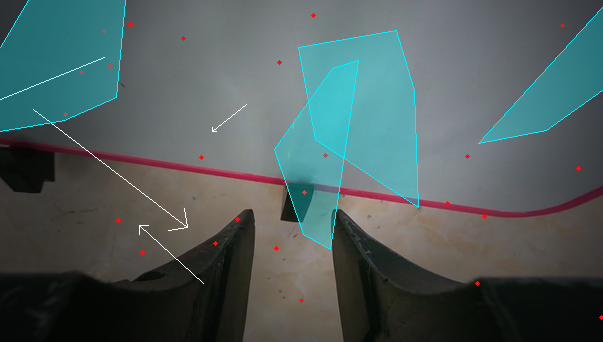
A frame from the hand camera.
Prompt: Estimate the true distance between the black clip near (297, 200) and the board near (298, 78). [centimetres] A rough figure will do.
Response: 7

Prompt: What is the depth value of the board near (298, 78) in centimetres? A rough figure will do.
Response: 17

